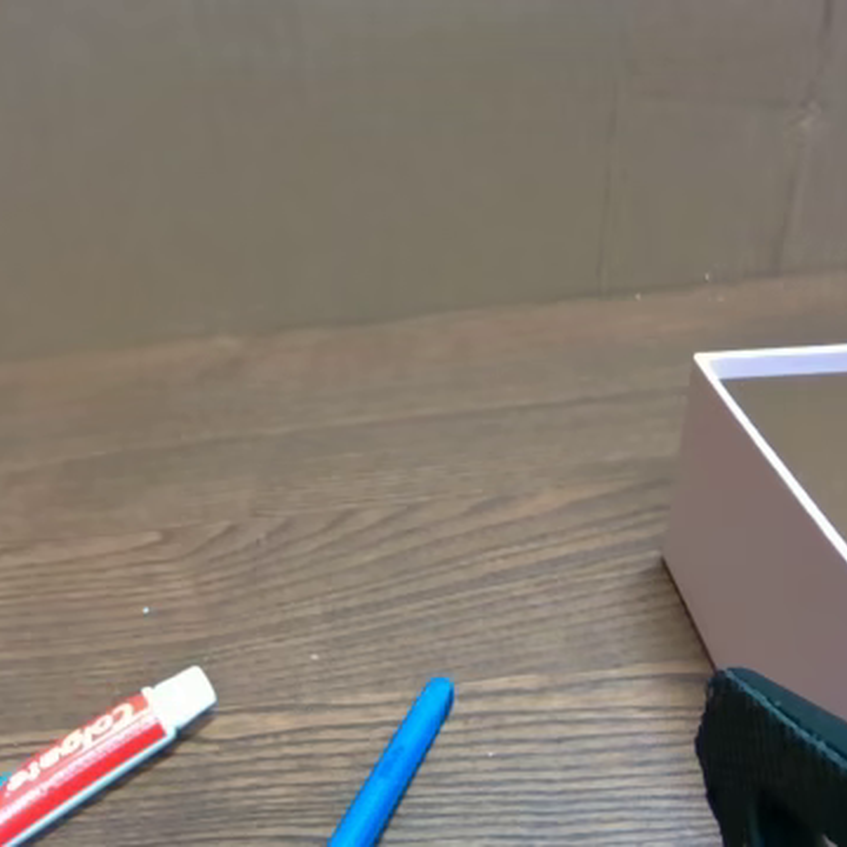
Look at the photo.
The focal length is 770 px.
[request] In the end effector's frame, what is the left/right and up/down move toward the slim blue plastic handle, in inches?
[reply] right: 0.7 inches, down: 5.7 inches
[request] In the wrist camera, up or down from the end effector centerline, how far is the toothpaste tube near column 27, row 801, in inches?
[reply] down: 6.2 inches
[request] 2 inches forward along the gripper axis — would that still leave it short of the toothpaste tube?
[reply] yes
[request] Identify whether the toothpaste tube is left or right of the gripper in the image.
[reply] left
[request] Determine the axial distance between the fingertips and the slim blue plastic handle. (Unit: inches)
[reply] 4.1 inches
